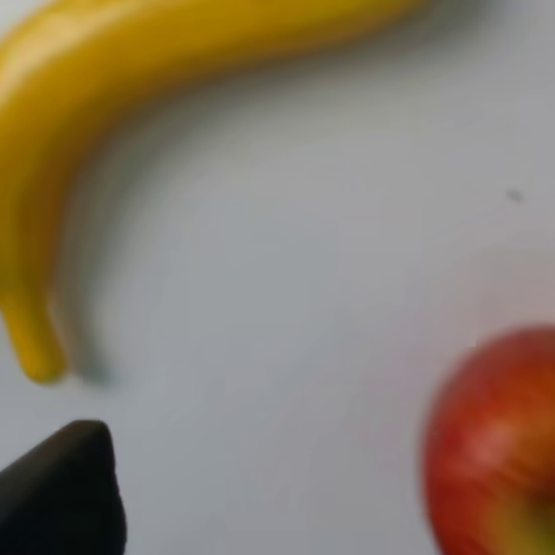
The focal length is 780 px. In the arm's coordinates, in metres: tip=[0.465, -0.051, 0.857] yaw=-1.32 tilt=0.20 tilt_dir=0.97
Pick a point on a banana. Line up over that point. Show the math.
Banana: pixel (205, 7)
Where the gripper would land: (457, 239)
Gap right in the image ≈ -0.069 m
Gap up in the image ≈ 0.070 m
Image right, in the arm's axes = (cos(yaw), sin(yaw)) = (cos(-1.32), sin(-1.32)) = (0.248, -0.969)
Image up, in the arm's axes = (-sin(yaw), cos(yaw)) = (0.969, 0.248)
Move = gap right × image right + gap up × image up = -0.069 × (0.248, -0.969) + 0.070 × (0.969, 0.248) = (0.051, 0.084) m
Target = tip + move = (0.465, -0.051) + (0.051, 0.084) = (0.516, 0.033) m
Distance to move = √(0.051² + 0.084²) = 0.098 m
Lined up before moving (within 0.02 m)? 0.098 ≥ 0.02, so no
